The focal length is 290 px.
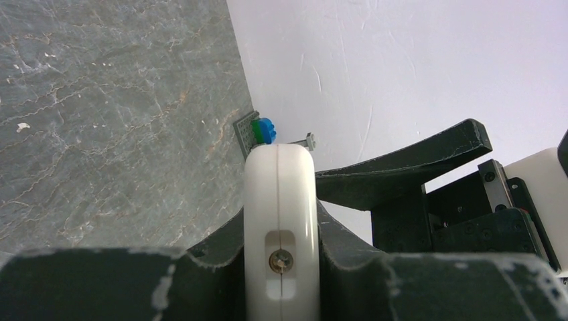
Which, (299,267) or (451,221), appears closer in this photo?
(299,267)

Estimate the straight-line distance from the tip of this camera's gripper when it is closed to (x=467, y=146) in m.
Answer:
0.105

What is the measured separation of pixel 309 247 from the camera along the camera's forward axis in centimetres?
6.1

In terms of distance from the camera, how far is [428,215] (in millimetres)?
181

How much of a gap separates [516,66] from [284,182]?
2.388 feet

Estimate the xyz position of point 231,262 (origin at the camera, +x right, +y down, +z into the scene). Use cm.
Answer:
(-1.3, 2.4, 6.8)

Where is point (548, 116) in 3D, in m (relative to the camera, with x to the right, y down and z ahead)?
(0.536, -0.092, 0.589)

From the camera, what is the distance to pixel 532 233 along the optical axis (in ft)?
0.439

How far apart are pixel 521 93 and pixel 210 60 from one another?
0.637 m

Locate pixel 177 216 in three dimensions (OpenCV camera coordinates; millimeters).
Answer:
(-154, 77, 399)

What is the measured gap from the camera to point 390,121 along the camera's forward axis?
26.59 inches

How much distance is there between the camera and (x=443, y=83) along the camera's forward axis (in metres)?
0.627

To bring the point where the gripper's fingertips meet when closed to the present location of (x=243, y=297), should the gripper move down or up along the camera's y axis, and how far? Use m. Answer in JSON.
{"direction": "down", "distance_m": 0.017}

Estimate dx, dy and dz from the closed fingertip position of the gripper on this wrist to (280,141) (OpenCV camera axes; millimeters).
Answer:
(-17, -70, 606)

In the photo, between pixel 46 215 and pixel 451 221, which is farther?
pixel 46 215

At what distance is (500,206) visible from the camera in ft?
0.506

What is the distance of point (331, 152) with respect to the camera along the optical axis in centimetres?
72.9

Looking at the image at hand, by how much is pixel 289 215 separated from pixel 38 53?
324 mm

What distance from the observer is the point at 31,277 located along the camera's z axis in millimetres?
33

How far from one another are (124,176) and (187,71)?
225 mm

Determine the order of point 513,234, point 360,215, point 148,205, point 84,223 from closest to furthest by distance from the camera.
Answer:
point 513,234 < point 84,223 < point 148,205 < point 360,215

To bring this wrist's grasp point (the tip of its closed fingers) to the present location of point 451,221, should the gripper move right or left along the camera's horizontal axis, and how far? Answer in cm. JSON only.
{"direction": "right", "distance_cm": 10.5}

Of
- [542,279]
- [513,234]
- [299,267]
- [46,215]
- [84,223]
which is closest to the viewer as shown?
[542,279]

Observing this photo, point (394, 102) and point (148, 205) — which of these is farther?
point (394, 102)

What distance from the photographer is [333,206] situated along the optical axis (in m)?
0.764

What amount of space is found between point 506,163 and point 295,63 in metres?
0.528

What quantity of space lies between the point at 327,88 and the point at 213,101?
11.40 inches
